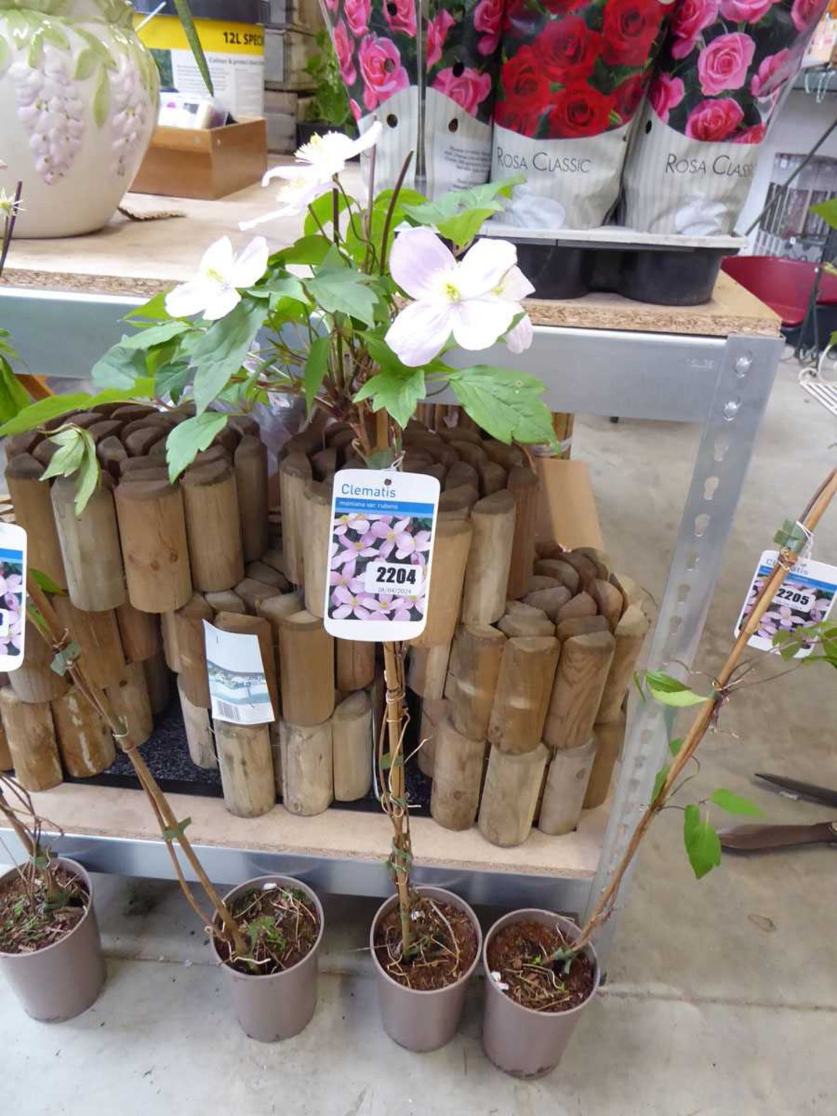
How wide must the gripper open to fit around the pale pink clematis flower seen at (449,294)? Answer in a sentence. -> The real width of the pale pink clematis flower seen at (449,294) is roughly 8.6 cm.
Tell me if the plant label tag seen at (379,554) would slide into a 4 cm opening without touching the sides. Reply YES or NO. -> NO.
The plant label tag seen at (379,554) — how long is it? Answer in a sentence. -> The estimate for the length of the plant label tag seen at (379,554) is 12.6 cm.
